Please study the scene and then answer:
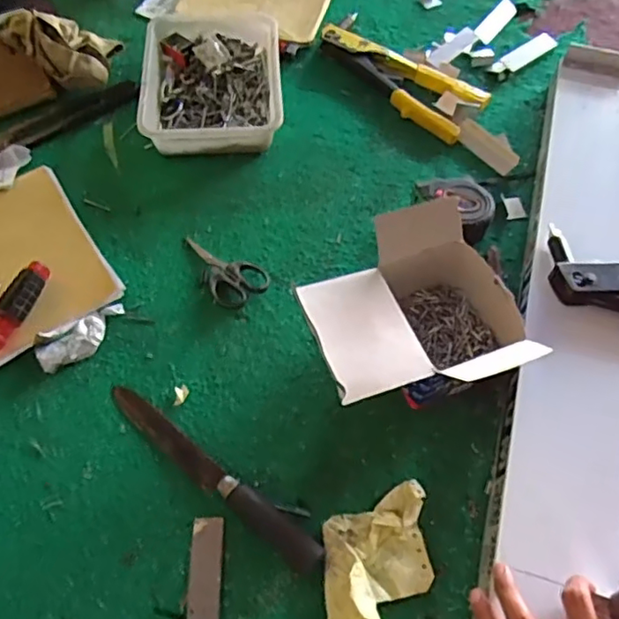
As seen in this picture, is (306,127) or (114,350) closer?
(114,350)

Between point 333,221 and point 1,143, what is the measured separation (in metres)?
0.415

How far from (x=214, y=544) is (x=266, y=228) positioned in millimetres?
344

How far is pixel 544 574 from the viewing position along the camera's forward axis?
18.97 inches

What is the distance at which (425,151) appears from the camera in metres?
0.762

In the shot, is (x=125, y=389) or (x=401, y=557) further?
(x=125, y=389)

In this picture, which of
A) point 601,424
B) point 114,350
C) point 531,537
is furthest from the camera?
point 114,350

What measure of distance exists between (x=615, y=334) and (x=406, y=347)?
22.6 centimetres

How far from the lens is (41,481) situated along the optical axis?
54.6cm

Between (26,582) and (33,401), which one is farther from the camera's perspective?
(33,401)

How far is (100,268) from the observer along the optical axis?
0.644m

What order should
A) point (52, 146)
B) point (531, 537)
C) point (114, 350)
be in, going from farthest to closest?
1. point (52, 146)
2. point (114, 350)
3. point (531, 537)

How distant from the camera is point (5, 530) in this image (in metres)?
0.522

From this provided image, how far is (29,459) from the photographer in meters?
0.556

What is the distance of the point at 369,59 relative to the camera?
2.668ft

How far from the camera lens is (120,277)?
2.130ft

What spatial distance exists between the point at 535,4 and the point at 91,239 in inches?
29.38

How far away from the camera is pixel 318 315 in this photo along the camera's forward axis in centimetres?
51.5

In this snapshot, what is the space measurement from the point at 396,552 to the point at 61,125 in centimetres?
63.2

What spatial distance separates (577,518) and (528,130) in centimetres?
50.7

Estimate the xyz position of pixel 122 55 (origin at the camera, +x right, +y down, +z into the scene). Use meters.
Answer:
(-0.257, -0.349, 0.819)

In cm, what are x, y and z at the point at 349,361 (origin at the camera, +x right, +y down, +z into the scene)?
(3.3, 4.4, 49.8)

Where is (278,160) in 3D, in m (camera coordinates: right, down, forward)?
(-0.039, -0.185, 0.744)
